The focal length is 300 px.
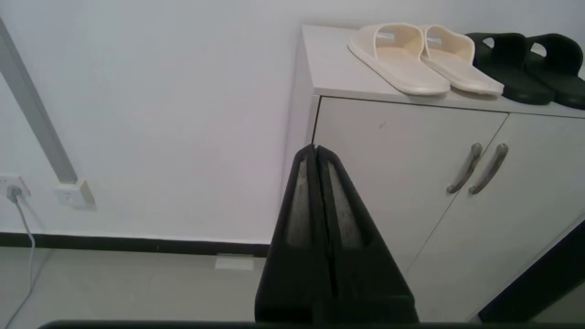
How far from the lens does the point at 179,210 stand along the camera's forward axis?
940mm

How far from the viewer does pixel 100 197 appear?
890 mm

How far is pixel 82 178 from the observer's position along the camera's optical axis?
839 millimetres

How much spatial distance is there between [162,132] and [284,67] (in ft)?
1.171

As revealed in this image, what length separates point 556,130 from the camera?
43.5cm

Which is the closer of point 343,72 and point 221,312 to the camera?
point 343,72

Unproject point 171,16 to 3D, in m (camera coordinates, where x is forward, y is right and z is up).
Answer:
(0.596, -0.239, 0.308)

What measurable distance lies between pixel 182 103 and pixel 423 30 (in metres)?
0.537

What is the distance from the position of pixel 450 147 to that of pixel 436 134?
4.0 cm

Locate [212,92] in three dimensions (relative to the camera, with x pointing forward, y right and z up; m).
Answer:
(0.697, -0.180, 0.178)

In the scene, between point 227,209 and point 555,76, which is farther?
point 227,209

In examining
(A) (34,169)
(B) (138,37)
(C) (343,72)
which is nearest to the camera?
(C) (343,72)

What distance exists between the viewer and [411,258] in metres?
0.638

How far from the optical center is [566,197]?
53.3 centimetres

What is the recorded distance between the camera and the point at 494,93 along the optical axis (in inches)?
15.51

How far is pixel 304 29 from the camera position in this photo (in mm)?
577

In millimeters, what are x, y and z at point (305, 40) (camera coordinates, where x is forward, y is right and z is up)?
(514, 30, 223)

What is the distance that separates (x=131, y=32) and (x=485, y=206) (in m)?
0.782

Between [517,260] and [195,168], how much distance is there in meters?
0.833

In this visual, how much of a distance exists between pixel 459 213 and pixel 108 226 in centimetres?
101.8

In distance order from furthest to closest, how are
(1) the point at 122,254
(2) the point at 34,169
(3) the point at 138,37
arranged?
(1) the point at 122,254 → (2) the point at 34,169 → (3) the point at 138,37

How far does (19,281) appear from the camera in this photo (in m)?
0.934

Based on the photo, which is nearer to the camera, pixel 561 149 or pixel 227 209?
pixel 561 149
